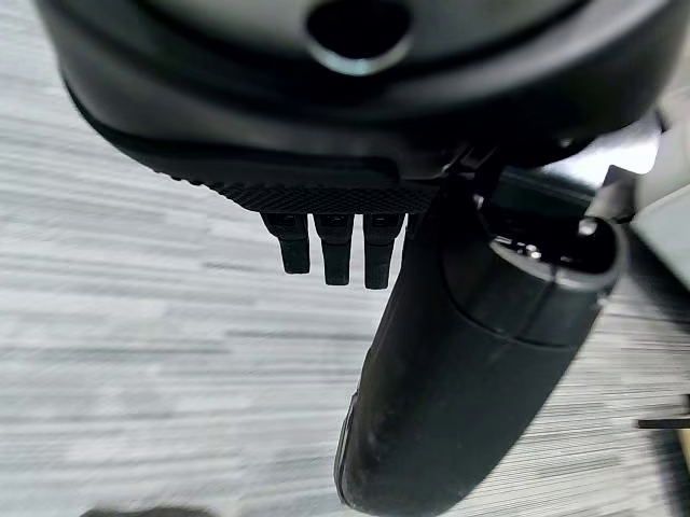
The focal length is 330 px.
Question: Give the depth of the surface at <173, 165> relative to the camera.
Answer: 61mm

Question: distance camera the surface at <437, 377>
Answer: 67mm

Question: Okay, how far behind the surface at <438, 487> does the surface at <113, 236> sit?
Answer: 498mm

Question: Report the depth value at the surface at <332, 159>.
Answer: 57mm

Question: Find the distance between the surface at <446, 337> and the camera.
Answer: 62mm

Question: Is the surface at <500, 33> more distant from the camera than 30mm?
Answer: yes

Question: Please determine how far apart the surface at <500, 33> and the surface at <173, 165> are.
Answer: 58mm

